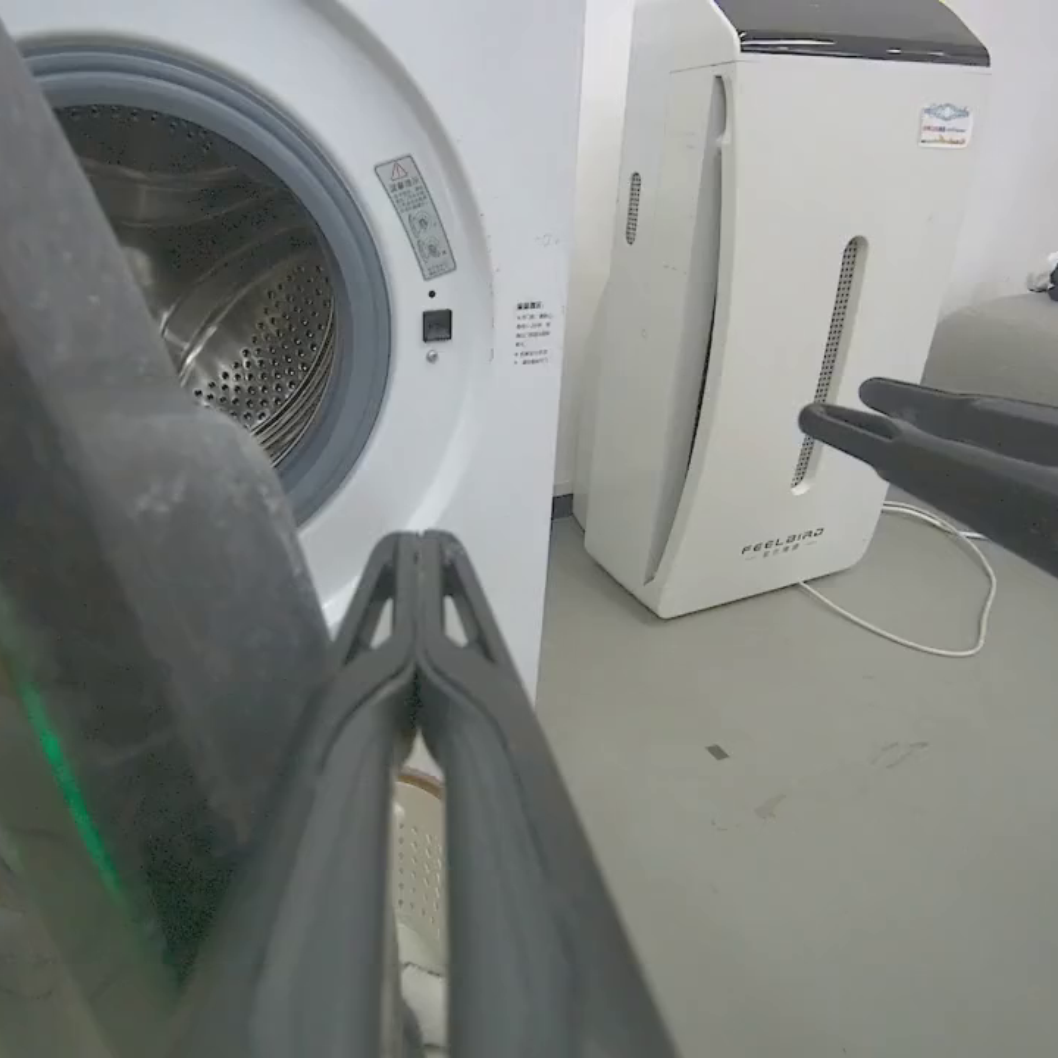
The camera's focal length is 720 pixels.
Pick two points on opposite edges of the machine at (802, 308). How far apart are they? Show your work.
Physical size ≈ 40.9 cm
Endpoints: (608, 282), (933, 326)
Size in pixels = √((933 - 608)² + (326 - 282)²) = 328 px
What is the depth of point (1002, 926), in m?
0.60
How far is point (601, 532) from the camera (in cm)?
109.5
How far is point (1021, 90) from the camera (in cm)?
111.1
